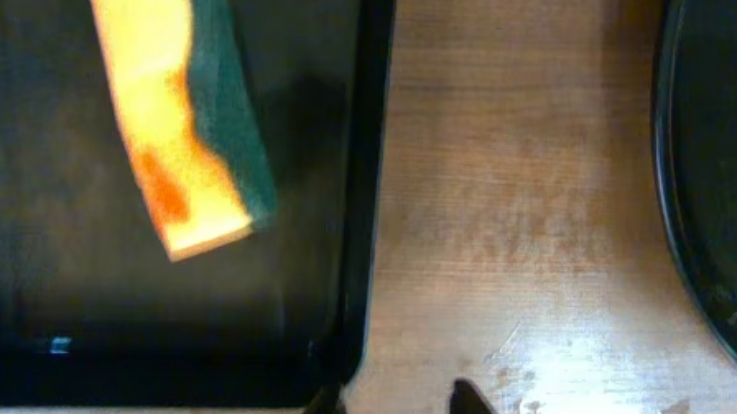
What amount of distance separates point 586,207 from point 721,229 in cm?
7.1

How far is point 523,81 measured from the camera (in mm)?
223

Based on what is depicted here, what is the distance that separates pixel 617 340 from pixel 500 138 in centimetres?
11.7

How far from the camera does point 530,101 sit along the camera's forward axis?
0.224 metres

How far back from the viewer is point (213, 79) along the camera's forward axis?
17.1 cm

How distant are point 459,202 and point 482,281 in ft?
0.125

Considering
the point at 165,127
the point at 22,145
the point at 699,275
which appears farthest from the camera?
the point at 699,275

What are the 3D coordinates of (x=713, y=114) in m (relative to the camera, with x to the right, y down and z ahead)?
(0.156, -0.042, 0.231)

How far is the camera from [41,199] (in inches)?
8.27

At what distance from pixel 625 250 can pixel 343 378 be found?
14.2 centimetres

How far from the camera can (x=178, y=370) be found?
21.8 cm

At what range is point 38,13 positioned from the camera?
198mm

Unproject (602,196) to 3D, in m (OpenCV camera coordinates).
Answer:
(0.106, -0.005, 0.235)

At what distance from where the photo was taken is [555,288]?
9.51 inches

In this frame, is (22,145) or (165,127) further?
(22,145)

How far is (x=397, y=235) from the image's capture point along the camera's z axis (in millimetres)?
229

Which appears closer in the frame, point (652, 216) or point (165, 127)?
point (165, 127)

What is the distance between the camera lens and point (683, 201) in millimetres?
234

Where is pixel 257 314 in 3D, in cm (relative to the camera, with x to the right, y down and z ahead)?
(-4.6, 4.5, 22.7)

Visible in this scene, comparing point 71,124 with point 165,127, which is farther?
point 71,124

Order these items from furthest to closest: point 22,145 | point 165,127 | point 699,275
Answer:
1. point 699,275
2. point 22,145
3. point 165,127

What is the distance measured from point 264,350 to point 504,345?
109 millimetres

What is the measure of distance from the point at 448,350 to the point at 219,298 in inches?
4.07
